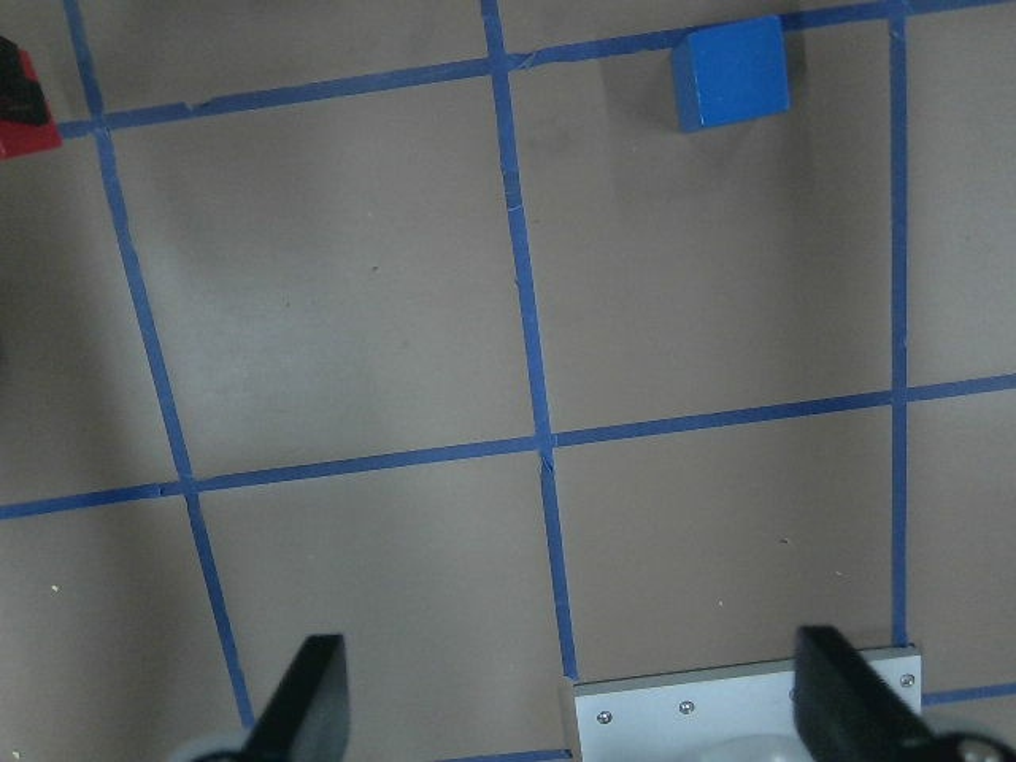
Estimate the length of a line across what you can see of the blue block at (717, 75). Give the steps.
Real span ≈ 6.0 cm
Opposite edges: (676, 84), (785, 63)
Apparent span = sqrt((785 - 676)^2 + (84 - 63)^2) = 111 px
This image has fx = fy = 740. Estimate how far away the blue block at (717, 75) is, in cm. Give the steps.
Distance = focal length * real span / apparent span = 740 * 6.0 / 111 = 40.0 cm
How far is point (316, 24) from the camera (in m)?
0.437
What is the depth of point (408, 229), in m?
0.466
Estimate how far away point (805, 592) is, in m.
0.528
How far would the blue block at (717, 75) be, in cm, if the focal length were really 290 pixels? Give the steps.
Distance = focal length * real span / apparent span = 290 * 6.0 / 111 = 15.7 cm
